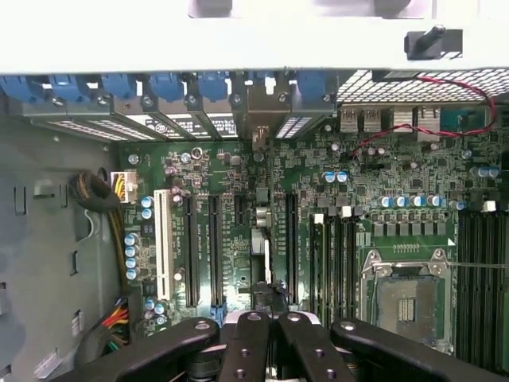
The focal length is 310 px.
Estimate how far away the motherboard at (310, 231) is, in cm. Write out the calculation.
True size ~ 28.3 cm
Opposite edges: (125, 222), (468, 239)
Apparent size = sqrt((468 - 125)**2 + (239 - 222)**2) = 343 px
Depth = focal length * true size / apparent size = 310 * 28.3 / 343 = 25.6 cm
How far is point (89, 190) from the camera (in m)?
0.191
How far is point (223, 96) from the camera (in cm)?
13.7
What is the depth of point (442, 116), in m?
0.245
